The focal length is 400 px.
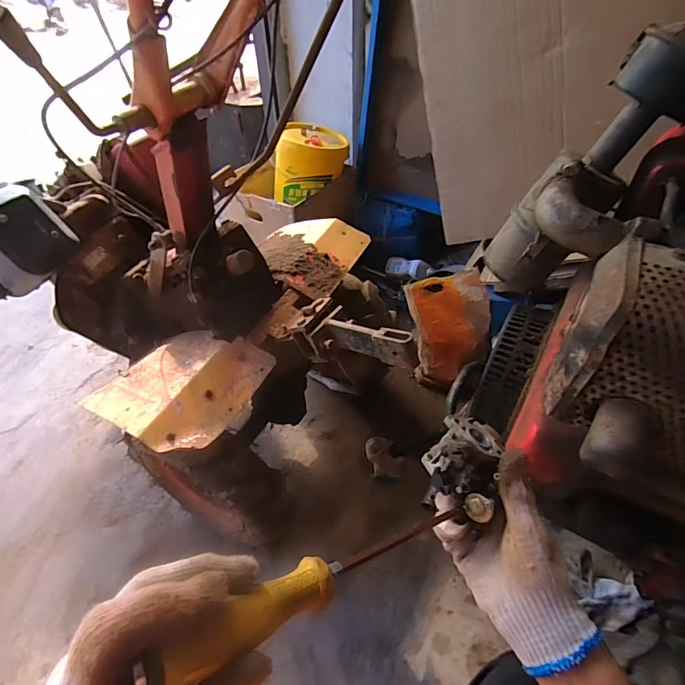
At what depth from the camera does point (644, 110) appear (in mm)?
469

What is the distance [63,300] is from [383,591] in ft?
3.183

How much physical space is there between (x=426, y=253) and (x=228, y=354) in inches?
44.22

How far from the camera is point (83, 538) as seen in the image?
0.925m

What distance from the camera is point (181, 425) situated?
660 millimetres

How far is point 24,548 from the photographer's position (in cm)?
89.0

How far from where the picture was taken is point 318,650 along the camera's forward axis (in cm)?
81.8

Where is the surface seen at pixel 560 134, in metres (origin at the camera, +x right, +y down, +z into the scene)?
(0.615, -0.587, 1.161)

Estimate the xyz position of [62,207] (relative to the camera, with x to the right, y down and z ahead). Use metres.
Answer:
(-0.548, -0.264, 0.789)

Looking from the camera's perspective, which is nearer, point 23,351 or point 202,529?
point 202,529

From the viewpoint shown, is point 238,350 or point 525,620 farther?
point 238,350

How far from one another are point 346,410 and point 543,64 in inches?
43.17

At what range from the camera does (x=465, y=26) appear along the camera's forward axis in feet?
3.739

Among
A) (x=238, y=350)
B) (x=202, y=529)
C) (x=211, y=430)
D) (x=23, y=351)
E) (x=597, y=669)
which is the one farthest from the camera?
(x=23, y=351)

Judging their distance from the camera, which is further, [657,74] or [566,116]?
[566,116]

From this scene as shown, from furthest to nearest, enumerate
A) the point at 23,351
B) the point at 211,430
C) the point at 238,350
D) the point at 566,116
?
the point at 23,351 → the point at 566,116 → the point at 238,350 → the point at 211,430

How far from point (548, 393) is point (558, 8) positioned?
117.0 centimetres

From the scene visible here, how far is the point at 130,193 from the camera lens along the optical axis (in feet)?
3.050

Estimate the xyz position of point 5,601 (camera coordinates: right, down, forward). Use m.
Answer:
(-0.702, 0.540, 0.826)

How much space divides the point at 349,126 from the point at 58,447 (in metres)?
1.557

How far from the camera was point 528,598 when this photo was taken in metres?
0.313

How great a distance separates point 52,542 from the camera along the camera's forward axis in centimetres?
90.9

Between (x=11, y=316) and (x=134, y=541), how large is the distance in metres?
0.986
